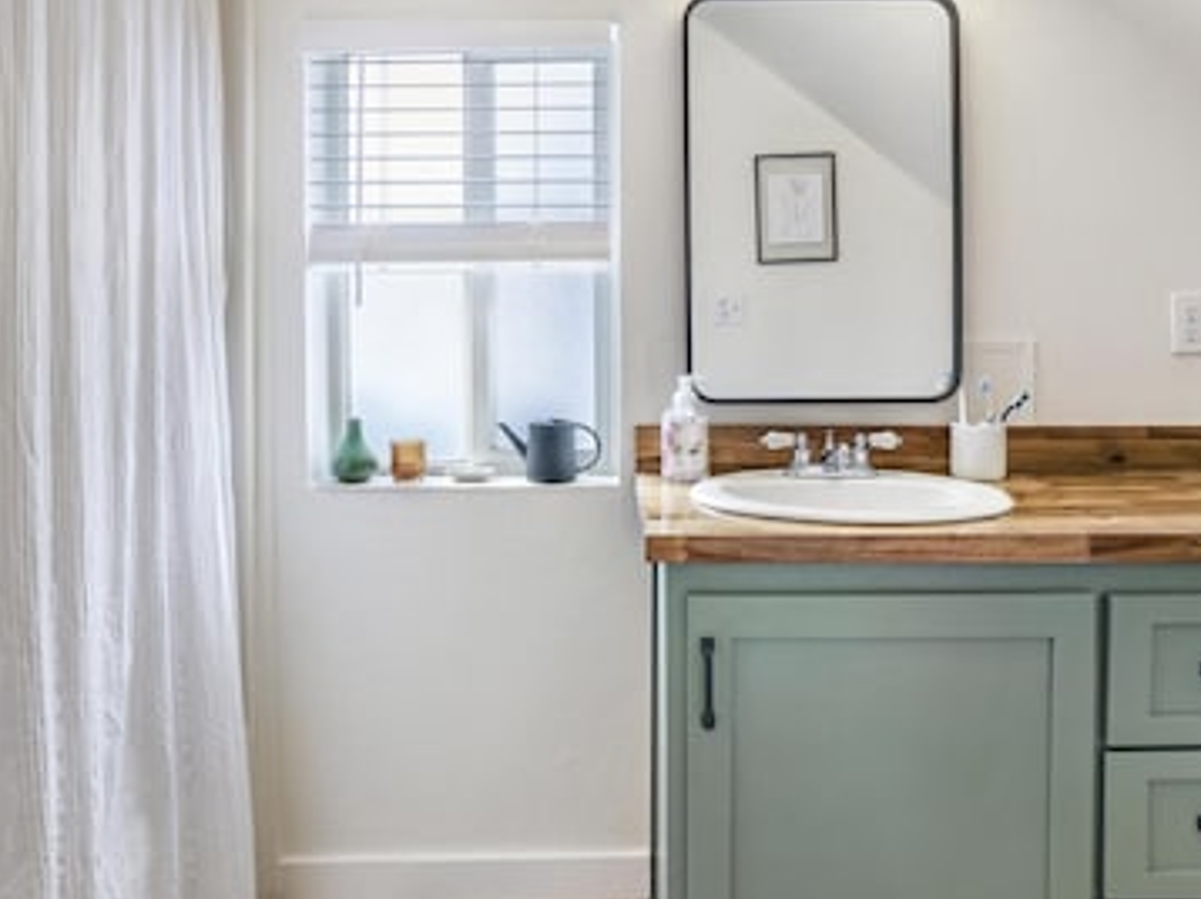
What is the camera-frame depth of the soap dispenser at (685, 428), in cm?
197.1
